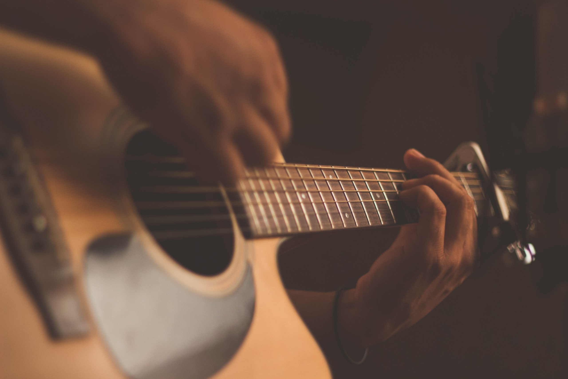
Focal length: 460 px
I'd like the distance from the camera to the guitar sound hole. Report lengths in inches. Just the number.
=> 10.8
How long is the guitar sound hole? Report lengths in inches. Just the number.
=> 3.9
